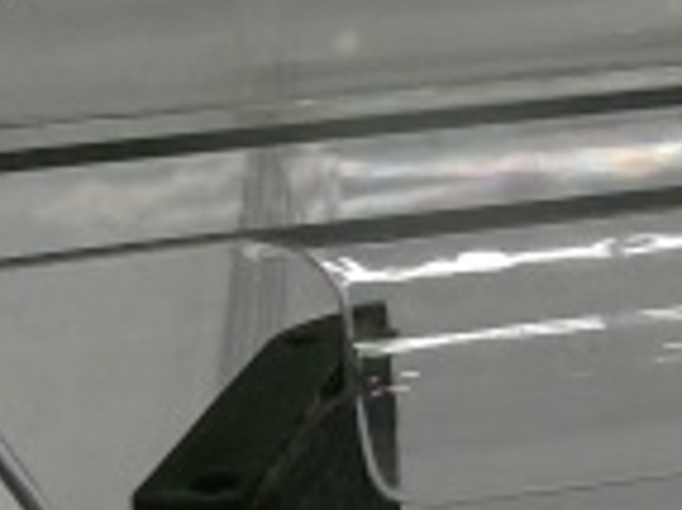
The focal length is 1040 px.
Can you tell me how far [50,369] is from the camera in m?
0.093

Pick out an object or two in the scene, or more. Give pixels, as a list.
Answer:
- box (608, 16)

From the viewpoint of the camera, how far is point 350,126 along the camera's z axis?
0.253 feet

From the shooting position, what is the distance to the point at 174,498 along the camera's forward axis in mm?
71

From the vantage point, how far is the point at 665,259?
0.252 feet

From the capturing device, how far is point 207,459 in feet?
0.246

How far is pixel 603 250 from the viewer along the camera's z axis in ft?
0.253

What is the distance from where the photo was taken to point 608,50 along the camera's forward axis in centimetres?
28.9

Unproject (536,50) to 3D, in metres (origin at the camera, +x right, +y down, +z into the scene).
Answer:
(0.054, -0.057, 0.288)

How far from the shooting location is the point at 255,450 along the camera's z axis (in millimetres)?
75
